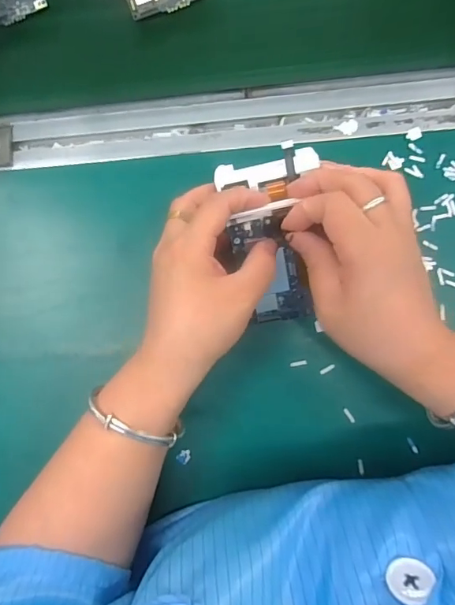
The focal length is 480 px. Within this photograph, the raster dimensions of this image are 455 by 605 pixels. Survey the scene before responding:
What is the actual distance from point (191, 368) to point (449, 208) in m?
0.229

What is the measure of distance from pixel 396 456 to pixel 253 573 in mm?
176

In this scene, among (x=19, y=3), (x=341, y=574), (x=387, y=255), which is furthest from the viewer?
(x=19, y=3)

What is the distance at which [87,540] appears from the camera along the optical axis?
0.910ft

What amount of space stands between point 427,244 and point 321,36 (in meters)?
0.185

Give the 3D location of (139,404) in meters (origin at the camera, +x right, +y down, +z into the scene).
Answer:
(-0.052, 0.059, 0.281)

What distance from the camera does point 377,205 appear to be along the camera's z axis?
280mm

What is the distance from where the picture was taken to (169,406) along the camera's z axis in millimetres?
282

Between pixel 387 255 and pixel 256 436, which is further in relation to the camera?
pixel 256 436

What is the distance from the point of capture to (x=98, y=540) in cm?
28.1

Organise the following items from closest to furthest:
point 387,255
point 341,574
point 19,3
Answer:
point 341,574 < point 387,255 < point 19,3

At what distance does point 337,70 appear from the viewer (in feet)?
1.267

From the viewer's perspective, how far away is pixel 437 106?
0.378m

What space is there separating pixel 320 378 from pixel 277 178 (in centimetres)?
15.2

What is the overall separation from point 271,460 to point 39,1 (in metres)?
0.409

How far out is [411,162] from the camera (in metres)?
0.367

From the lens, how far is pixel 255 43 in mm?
379

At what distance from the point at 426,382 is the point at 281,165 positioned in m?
0.161

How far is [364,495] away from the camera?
276mm

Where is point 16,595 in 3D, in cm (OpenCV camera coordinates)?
(-11.4, 15.7, 26.0)

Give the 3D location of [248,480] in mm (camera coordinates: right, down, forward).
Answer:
(14, 131, 370)

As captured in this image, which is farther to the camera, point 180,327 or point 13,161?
point 13,161

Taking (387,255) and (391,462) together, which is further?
(391,462)
